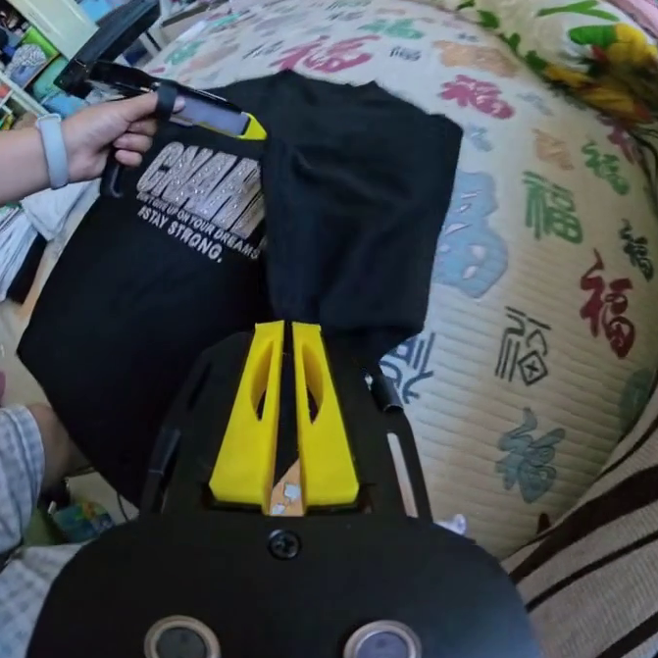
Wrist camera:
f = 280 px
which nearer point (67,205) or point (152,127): point (152,127)
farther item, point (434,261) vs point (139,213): point (139,213)
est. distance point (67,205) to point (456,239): 0.73 m
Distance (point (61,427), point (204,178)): 0.47 m
